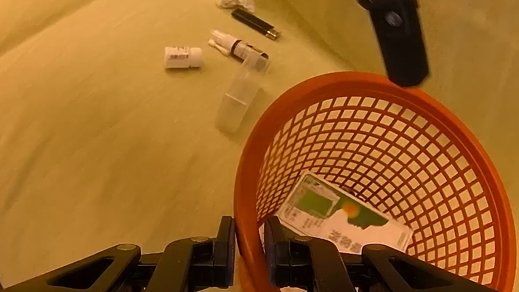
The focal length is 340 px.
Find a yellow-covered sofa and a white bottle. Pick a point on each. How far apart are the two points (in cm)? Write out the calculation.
Yellow-covered sofa: pixel (48, 102), depth ≈ 35.8 cm
White bottle: pixel (183, 56), depth ≈ 40.3 cm
Gap in the image plane ≈ 16.9 cm
Depth gap = 40.3 - 35.8 = 4.5 cm
Distance = √(gap in the image plane² + depth gap²) = √(16.9² + 4.5²) = 17.5 cm
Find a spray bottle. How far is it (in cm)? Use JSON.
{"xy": [236, 47], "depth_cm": 44.3}
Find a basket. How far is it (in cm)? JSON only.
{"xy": [443, 119], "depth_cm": 20.0}
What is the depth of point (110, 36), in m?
0.436
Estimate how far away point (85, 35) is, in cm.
42.9
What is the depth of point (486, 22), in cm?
33.5
